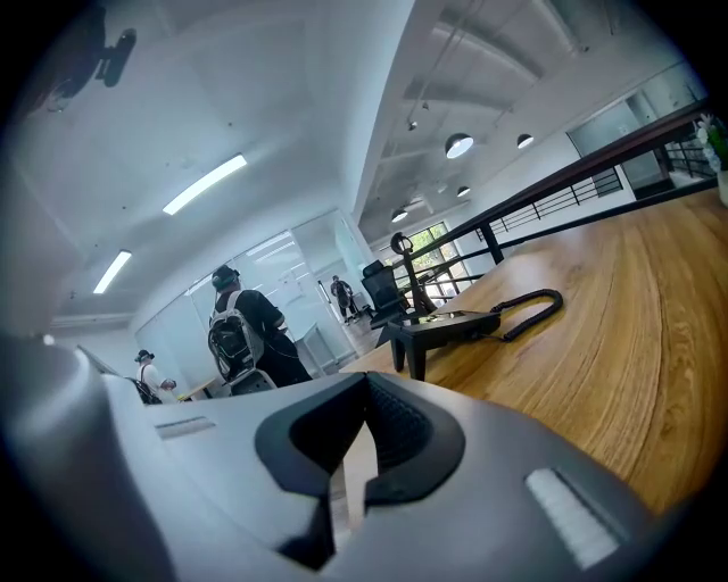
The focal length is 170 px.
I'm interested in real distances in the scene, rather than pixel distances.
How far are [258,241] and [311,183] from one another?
1.362 meters

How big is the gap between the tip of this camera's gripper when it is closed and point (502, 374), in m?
0.219

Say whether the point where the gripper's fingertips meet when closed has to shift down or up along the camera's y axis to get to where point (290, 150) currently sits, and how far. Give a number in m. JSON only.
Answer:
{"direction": "up", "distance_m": 2.138}

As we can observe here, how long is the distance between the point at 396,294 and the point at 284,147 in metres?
2.756

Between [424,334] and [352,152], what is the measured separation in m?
2.416

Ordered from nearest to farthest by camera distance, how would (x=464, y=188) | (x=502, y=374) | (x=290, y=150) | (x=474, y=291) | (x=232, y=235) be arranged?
1. (x=502, y=374)
2. (x=474, y=291)
3. (x=290, y=150)
4. (x=232, y=235)
5. (x=464, y=188)

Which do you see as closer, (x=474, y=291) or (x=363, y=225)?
(x=474, y=291)

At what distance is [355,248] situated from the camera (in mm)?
3006

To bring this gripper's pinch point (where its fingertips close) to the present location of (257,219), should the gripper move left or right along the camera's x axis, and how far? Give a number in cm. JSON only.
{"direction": "left", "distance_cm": 187.3}

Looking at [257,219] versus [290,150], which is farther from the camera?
[257,219]

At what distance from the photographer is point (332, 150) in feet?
7.308

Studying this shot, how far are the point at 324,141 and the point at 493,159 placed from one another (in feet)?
16.949

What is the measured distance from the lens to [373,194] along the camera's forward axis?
16.007 feet

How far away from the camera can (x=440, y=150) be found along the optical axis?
3.750 metres

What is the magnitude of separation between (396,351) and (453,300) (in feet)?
1.108

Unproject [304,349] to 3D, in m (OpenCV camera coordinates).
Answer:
(-0.796, 0.763, 2.007)

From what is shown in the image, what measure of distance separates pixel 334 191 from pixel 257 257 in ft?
5.816

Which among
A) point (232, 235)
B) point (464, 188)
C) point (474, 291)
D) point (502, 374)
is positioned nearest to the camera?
point (502, 374)

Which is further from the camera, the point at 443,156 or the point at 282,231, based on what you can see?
the point at 443,156

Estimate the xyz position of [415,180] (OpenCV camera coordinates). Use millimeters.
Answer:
(1528, -3488, 4916)

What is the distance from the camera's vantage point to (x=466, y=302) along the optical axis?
47.4 cm

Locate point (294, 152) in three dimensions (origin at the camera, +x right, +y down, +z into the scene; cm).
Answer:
(-114.2, -209.0, 213.0)

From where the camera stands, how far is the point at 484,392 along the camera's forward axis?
0.597 ft

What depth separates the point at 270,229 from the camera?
102.05 inches

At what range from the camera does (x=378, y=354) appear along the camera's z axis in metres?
0.474

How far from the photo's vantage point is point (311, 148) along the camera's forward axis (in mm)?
2192

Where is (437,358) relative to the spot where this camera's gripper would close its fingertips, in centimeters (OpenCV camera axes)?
(14.3, 8.6, 20.6)
